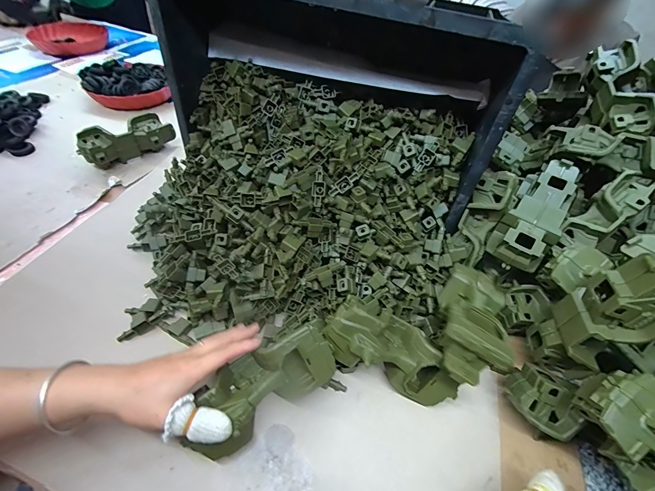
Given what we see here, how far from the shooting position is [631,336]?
1.072ft

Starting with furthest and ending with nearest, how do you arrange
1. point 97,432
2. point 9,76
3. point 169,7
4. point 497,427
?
point 9,76 → point 169,7 → point 497,427 → point 97,432

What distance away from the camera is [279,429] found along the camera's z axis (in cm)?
37.3

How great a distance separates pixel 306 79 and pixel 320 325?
408mm

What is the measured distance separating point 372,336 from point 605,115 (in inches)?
21.38

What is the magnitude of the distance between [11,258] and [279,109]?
19.64 inches

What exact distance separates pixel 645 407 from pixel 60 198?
0.940m

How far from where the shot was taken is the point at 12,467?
1.087ft

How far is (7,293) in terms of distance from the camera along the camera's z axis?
0.477 metres

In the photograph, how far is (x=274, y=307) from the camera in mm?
454

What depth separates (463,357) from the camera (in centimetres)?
35.0

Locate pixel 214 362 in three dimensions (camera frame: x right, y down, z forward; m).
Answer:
(-0.122, 0.126, 0.329)

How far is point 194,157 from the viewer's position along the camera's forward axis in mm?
581

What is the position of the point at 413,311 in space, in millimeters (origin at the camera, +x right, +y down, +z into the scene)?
(131, 102, 467)

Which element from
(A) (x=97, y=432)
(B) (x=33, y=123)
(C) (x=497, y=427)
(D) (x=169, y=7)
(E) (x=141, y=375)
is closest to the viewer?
(E) (x=141, y=375)

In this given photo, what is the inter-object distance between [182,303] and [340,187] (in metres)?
0.297

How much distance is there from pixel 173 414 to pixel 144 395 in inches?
1.42

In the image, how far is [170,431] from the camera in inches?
11.12

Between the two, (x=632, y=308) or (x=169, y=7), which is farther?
(x=169, y=7)

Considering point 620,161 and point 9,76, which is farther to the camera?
point 9,76

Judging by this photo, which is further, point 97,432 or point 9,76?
point 9,76

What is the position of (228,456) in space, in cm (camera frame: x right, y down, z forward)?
(-11.2, 24.1, 34.8)

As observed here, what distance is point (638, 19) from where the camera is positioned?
5.931 ft
